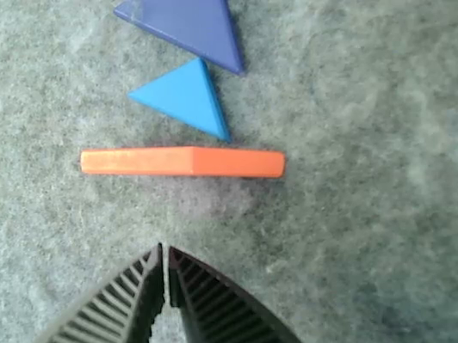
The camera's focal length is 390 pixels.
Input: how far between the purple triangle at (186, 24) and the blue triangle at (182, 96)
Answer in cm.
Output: Roughly 3.1 cm in a straight line.
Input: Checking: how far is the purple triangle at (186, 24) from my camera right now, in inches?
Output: Estimated at 6.5 in.
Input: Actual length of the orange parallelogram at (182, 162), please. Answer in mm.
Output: around 84 mm
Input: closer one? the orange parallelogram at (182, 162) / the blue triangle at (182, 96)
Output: That's the orange parallelogram.
